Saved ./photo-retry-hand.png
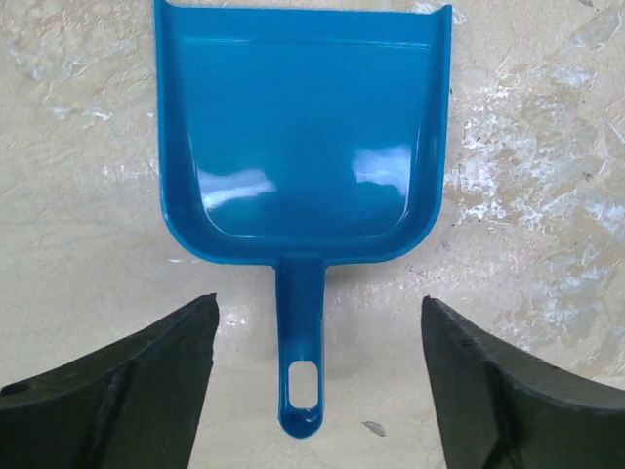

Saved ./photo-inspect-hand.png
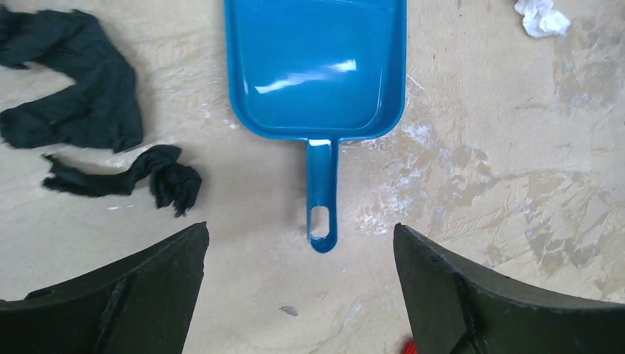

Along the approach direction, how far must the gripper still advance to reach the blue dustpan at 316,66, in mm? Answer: 123 millimeters
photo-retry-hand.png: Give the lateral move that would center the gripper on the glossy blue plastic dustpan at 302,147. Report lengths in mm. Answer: 10 millimeters to the left
